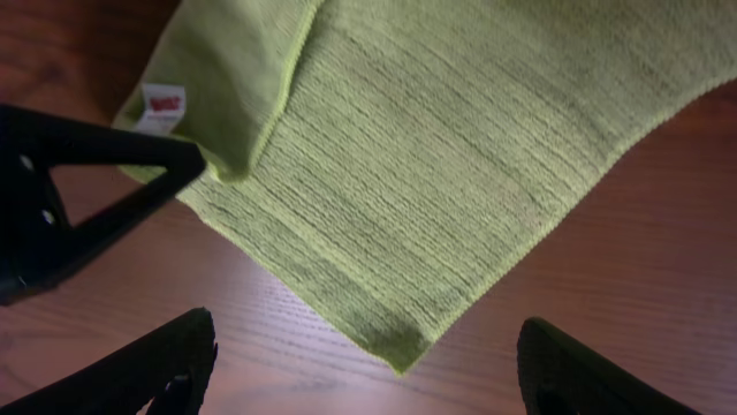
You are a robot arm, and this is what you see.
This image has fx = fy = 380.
- the cloth @ (x=410, y=137) above/below tool axis (wrist cam): 2.1 cm up.
- axial distance tip to the cloth @ (x=410, y=137): 12.7 cm.
- claw tip to the white tag @ (x=165, y=97) distance: 18.1 cm.
